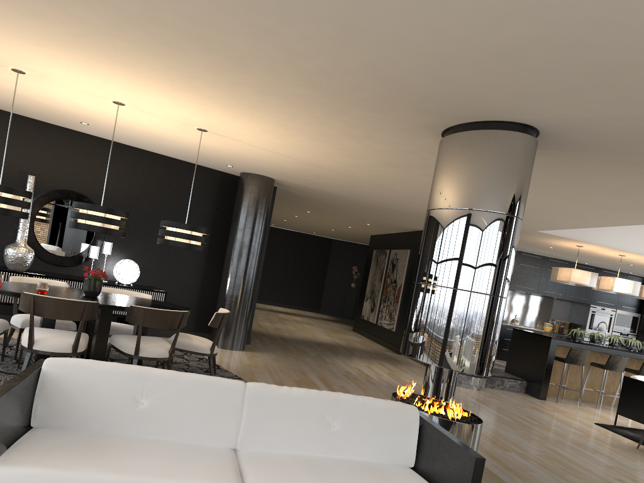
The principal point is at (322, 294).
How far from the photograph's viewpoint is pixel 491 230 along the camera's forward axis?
4.01 m

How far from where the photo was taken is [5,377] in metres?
4.89

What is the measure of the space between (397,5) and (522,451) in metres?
4.57

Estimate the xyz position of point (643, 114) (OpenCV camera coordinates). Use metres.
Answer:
(1.97, -1.11, 3.41)

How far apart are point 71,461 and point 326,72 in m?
2.80

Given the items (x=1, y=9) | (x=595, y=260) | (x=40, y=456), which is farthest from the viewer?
(x=595, y=260)

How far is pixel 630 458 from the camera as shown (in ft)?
20.6

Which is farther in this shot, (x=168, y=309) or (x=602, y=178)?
(x=168, y=309)

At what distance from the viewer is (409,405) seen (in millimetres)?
3058

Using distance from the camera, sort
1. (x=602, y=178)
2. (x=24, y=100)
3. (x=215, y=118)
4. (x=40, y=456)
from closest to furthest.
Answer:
(x=40, y=456) → (x=602, y=178) → (x=215, y=118) → (x=24, y=100)

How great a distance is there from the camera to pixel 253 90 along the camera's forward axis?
14.3 feet

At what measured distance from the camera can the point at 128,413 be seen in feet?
8.71

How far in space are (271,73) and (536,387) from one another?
24.7ft

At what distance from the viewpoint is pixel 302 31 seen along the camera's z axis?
3.12 m

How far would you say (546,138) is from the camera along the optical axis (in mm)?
4212

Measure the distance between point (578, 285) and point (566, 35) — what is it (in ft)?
27.5

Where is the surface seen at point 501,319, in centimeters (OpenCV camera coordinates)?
(133, 18, 411)

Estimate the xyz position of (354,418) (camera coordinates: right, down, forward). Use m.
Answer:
(0.17, 0.65, 2.92)

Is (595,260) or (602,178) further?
(595,260)

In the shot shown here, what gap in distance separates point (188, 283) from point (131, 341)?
3.39m

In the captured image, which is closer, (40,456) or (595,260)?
(40,456)

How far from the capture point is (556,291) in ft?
41.8

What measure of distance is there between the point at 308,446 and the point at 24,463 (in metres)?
1.30
